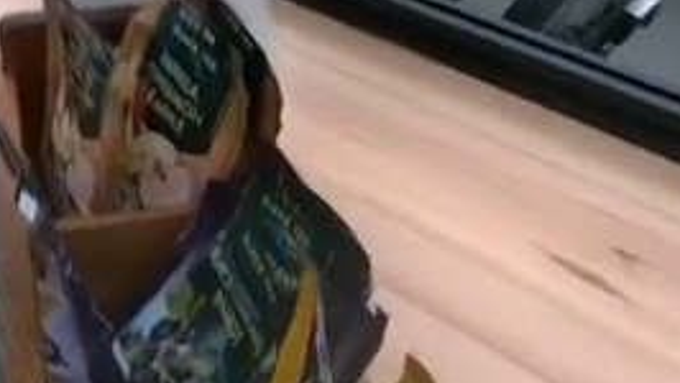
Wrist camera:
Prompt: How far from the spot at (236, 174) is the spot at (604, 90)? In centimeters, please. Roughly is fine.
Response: 19 centimeters

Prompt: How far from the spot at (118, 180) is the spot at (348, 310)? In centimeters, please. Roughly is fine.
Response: 9 centimeters

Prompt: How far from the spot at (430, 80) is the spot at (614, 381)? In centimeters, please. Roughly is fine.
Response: 17 centimeters

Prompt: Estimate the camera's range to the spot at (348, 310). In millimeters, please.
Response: 161 millimeters

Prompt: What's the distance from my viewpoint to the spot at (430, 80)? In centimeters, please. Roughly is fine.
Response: 37 centimeters

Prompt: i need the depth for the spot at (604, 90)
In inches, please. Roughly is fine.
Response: 14 inches

